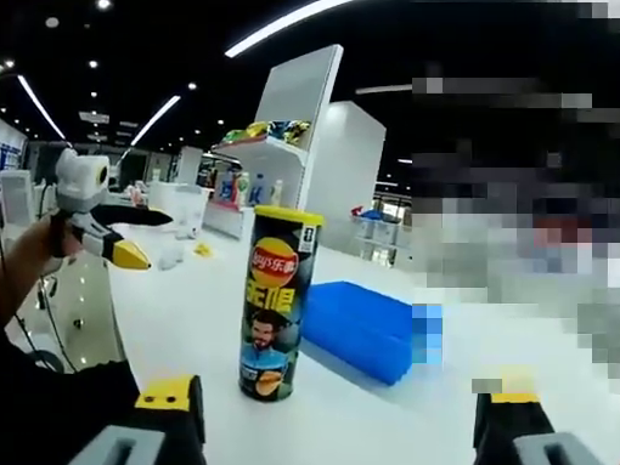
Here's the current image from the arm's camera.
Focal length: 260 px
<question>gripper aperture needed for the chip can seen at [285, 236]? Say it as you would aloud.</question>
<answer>Six centimetres</answer>
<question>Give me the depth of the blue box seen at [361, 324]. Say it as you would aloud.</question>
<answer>Thirty-five centimetres</answer>
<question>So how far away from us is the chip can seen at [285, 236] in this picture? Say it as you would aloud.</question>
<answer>Twenty-one centimetres</answer>
